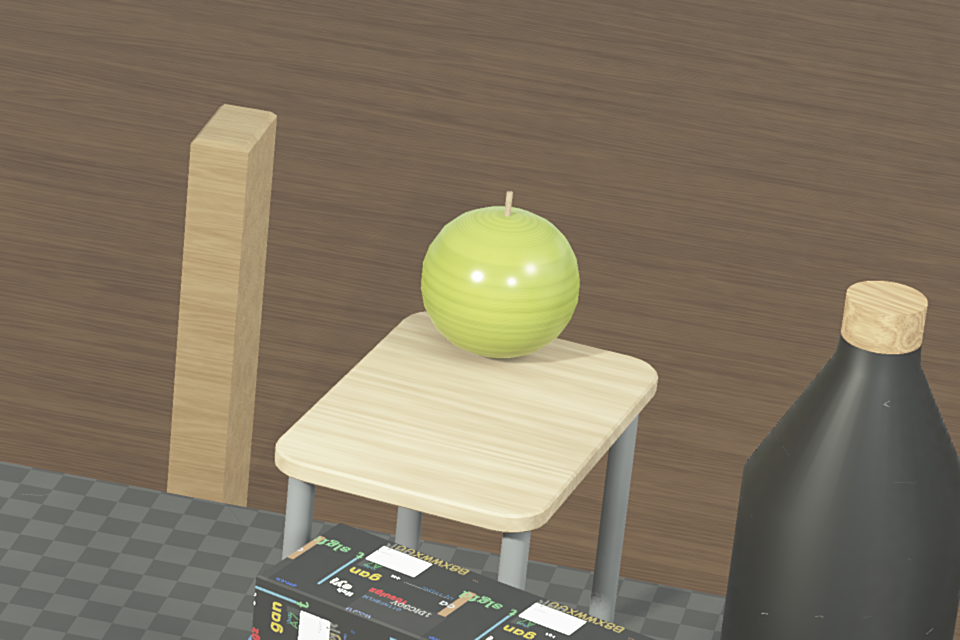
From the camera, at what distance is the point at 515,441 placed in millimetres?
1548

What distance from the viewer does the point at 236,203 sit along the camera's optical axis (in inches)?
118.09

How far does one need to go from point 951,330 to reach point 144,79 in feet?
3.17

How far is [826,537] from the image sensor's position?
56.71 inches

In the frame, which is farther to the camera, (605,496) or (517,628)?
(605,496)

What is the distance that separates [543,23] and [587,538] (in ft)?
4.22

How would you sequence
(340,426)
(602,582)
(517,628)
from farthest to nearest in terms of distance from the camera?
(602,582)
(340,426)
(517,628)

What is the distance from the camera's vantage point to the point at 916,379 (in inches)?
57.03

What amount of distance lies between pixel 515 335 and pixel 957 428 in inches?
83.64

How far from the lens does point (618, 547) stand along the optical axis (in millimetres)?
1645

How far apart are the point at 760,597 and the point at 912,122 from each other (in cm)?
296.1

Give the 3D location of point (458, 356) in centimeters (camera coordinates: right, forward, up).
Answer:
(-0.9, 161.6, -1.5)

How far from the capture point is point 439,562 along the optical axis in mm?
1470

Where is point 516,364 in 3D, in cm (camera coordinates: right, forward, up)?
(1.5, 161.4, -1.8)

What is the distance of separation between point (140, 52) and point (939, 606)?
2972 millimetres

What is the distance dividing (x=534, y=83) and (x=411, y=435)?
2.86 metres

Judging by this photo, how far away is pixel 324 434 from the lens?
60.55 inches

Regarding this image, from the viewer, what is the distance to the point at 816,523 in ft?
4.73

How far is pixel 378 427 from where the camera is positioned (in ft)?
5.08

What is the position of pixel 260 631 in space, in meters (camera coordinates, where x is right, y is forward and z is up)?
(-0.081, 1.455, -0.116)

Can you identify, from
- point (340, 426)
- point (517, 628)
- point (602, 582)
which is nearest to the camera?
point (517, 628)

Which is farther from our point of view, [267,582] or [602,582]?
[602,582]
